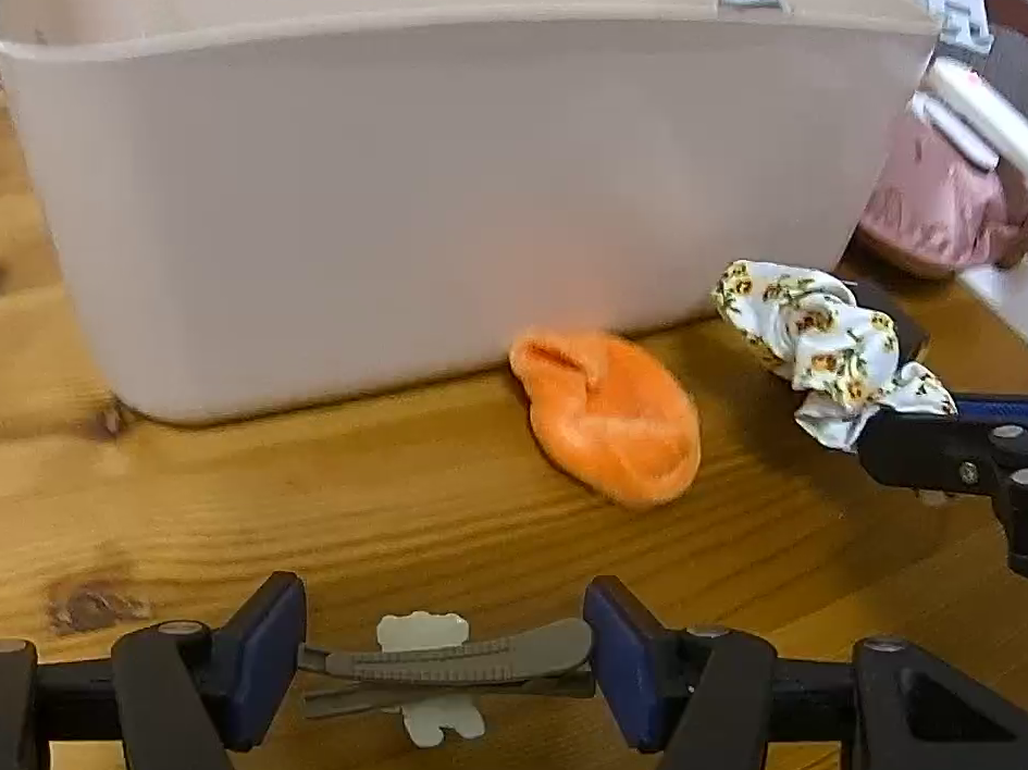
What's the span of the orange cloth at (611, 417) along its longest direction?
A: 0.28 metres
B: 0.13 metres
C: 0.03 metres
D: 0.06 metres
D
The beige plastic bin at (339, 137) is how far from the camera?
A: 0.16 metres
B: 0.10 metres
A
